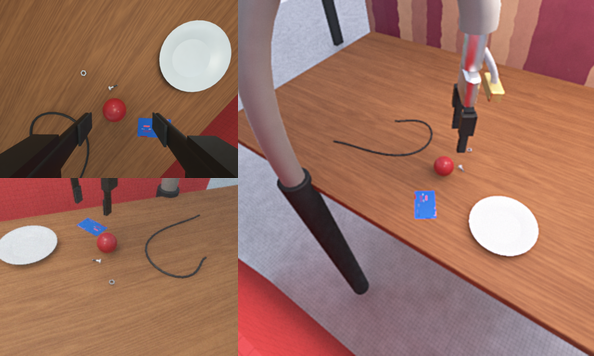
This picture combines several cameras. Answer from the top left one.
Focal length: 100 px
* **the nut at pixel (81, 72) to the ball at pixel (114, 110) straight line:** 127 millimeters.
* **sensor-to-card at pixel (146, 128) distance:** 280 millimeters.
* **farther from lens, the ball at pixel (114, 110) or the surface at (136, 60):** The surface at (136, 60).
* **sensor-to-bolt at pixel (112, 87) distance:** 260 millimeters.
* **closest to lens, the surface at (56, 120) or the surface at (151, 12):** The surface at (151, 12).
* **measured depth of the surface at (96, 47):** 257 millimeters.
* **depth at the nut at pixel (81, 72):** 262 millimeters.
